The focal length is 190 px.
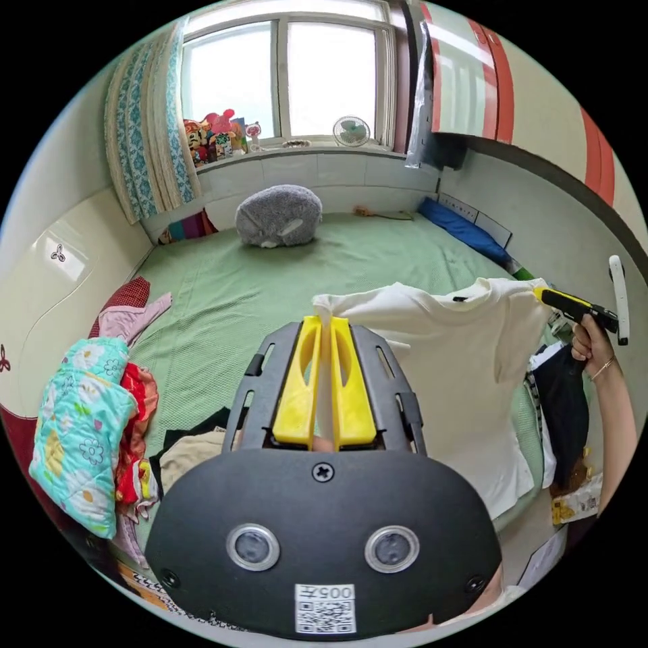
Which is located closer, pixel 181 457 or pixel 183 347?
pixel 181 457

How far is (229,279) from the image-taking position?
70.2 cm

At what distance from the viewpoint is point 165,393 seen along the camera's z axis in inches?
15.63

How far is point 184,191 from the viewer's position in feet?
2.355

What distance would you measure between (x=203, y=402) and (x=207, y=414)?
0.034 m

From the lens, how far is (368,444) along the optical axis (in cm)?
6.3

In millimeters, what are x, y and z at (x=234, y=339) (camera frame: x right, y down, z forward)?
(-266, 30, 512)

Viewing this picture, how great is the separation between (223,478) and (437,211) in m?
1.644

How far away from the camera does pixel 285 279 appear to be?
690 millimetres

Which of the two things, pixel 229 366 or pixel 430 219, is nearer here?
pixel 229 366

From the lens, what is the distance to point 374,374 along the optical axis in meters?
0.086

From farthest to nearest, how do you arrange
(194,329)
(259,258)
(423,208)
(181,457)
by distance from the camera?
(423,208), (259,258), (194,329), (181,457)

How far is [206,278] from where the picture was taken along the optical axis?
28.07 inches

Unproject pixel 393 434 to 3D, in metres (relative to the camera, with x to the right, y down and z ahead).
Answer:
(0.025, 0.040, 0.062)

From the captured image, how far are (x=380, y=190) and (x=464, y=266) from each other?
0.818m

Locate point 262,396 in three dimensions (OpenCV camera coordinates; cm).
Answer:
(-2.7, 2.8, 7.4)

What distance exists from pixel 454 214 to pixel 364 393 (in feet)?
5.107

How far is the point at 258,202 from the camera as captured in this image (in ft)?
2.228

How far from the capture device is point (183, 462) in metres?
0.224

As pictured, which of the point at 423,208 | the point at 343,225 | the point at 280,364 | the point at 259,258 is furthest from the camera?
the point at 423,208

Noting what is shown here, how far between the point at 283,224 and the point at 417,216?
3.471 feet

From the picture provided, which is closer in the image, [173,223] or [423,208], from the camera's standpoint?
[173,223]

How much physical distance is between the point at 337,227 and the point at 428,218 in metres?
0.767
